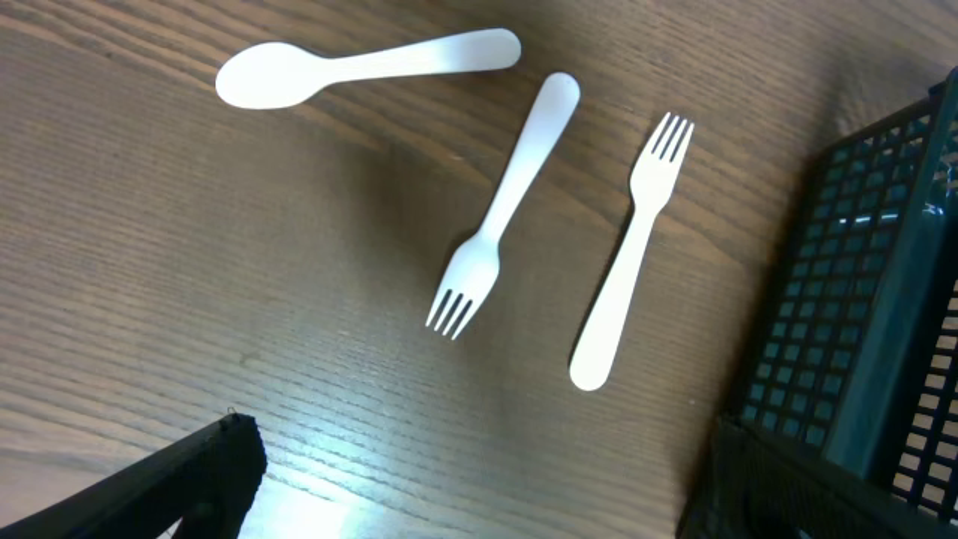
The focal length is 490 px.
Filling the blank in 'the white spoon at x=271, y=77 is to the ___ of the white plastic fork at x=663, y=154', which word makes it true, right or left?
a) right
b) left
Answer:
b) left
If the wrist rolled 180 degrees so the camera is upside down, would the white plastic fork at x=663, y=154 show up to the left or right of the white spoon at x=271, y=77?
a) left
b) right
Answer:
a) left
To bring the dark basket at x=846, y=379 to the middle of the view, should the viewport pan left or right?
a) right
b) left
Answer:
a) right
